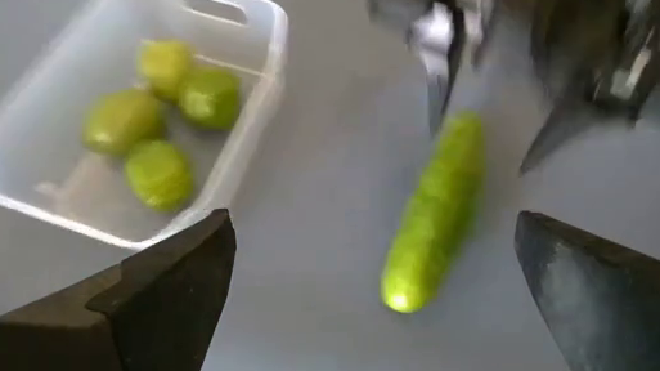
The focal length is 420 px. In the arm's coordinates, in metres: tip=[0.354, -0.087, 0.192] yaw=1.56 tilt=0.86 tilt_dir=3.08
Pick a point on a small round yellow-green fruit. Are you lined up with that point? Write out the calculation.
Small round yellow-green fruit: pixel (158, 166)
Spot straight below the gripper: (338, 328)
Gap right in the image ≈ -0.126 m
Gap up in the image ≈ 0.097 m
Image right, in the arm's axes = (cos(yaw), sin(yaw)) = (cos(1.56), sin(1.56)) = (0.011, 1.000)
Image up, in the arm's axes = (-sin(yaw), cos(yaw)) = (-1.000, 0.011)
Move = gap right × image right + gap up × image up = -0.126 × (0.011, 1.000) + 0.097 × (-1.000, 0.011) = (-0.098, -0.125) m
Goal = tip + move = (0.354, -0.087) + (-0.098, -0.125) = (0.256, -0.212) m
Length of the move = √((-0.098)² + (-0.125)²) = 0.159 m
Lined up (within 0.02 m)? 0.159 ≥ 0.02, so no
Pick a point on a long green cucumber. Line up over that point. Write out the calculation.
Long green cucumber: pixel (435, 223)
Spot straight below the gripper: (338, 328)
Gap right in the image ≈ 0.064 m
Gap up in the image ≈ 0.063 m
Image right, in the arm's axes = (cos(yaw), sin(yaw)) = (cos(1.56), sin(1.56)) = (0.011, 1.000)
Image up, in the arm's axes = (-sin(yaw), cos(yaw)) = (-1.000, 0.011)
Move = gap right × image right + gap up × image up = 0.064 × (0.011, 1.000) + 0.063 × (-1.000, 0.011) = (-0.062, 0.065) m
Goal = tip + move = (0.354, -0.087) + (-0.062, 0.065) = (0.292, -0.022) m
Length of the move = √((-0.062)² + 0.065²) = 0.090 m
Lined up before moving (within 0.02 m)? 0.090 ≥ 0.02, so no
